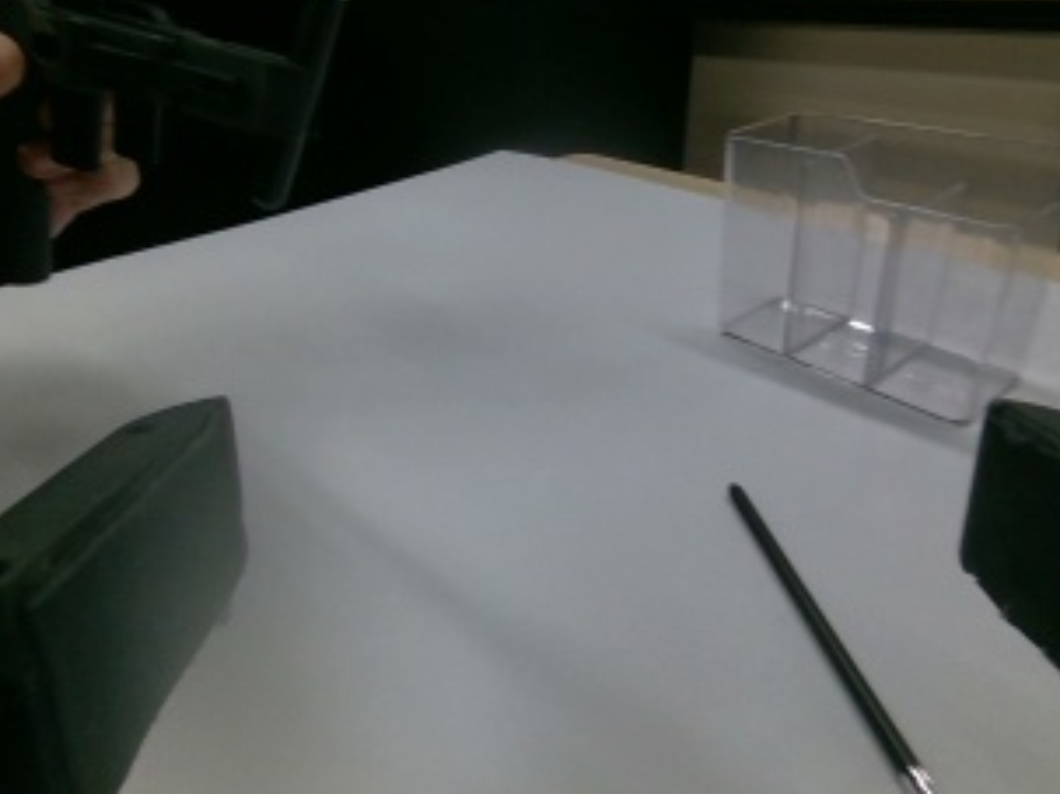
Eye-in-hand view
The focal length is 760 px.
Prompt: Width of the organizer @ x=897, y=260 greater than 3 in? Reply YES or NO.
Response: YES.

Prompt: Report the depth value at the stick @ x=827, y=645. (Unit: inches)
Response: The stick @ x=827, y=645 sits about 8.5 in away.

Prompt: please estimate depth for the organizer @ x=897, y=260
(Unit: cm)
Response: It's about 29.7 cm away.

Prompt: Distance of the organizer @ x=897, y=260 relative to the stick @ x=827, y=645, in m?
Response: Close to 0.157 m.

